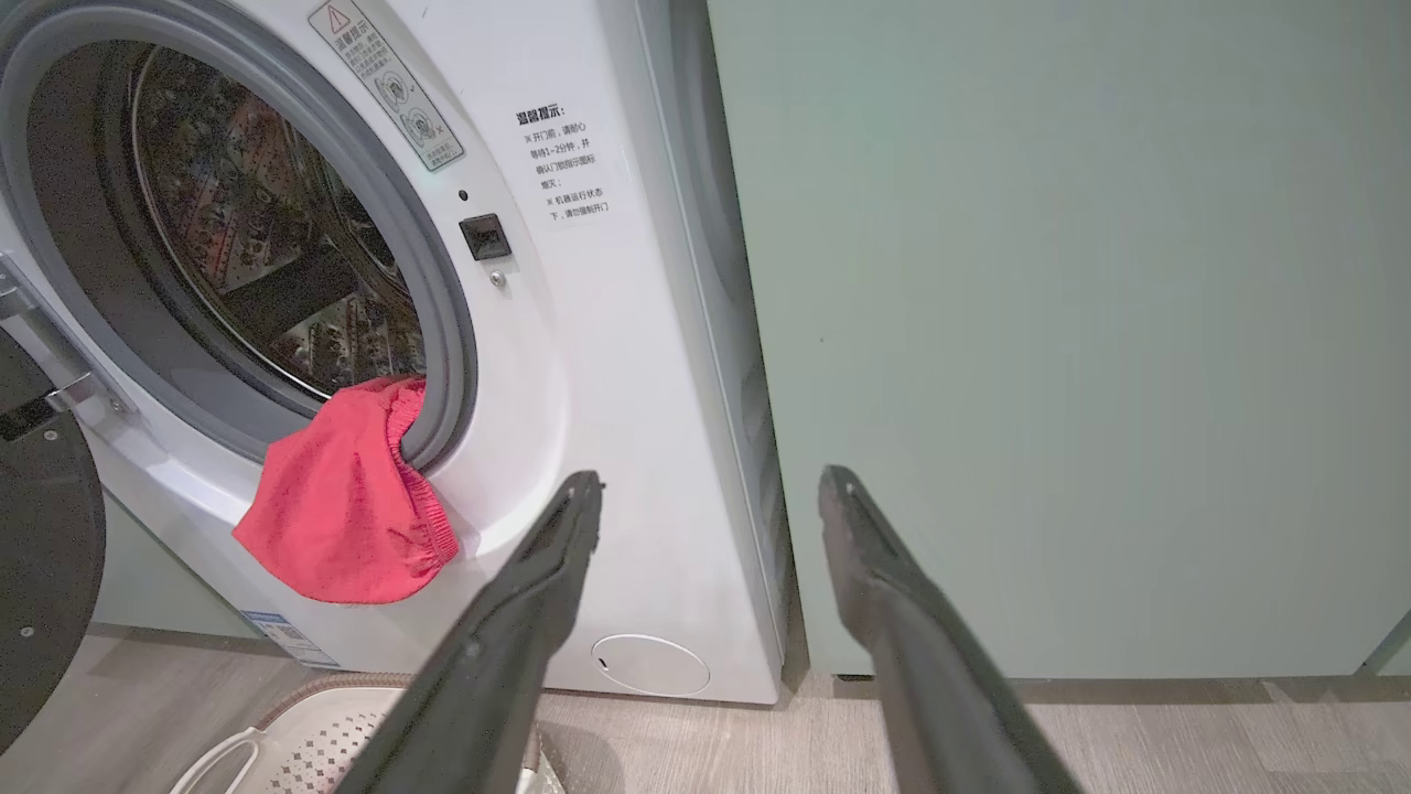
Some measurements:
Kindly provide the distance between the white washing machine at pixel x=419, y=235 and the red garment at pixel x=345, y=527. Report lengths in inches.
9.4 inches
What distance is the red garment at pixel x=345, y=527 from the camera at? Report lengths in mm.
399 millimeters
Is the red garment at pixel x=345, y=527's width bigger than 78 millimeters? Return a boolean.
true
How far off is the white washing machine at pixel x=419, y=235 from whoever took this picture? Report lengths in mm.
298 millimeters
